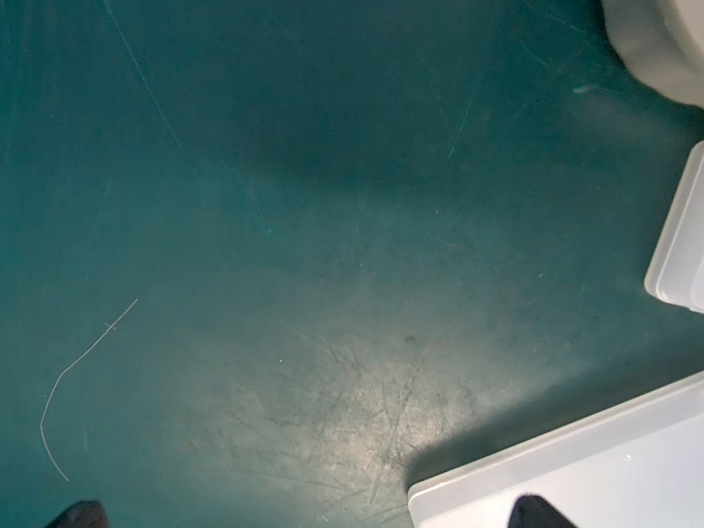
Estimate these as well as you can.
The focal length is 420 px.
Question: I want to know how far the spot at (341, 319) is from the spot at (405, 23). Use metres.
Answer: Estimated: 0.126 metres.

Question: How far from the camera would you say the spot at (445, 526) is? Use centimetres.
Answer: Approximately 20.6 centimetres.

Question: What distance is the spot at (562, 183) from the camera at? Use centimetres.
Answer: Close to 19.0 centimetres.

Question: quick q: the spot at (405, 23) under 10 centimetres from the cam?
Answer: no

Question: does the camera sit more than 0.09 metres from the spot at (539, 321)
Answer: yes

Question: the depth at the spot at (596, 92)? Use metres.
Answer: The camera is 0.183 metres from the spot at (596, 92).

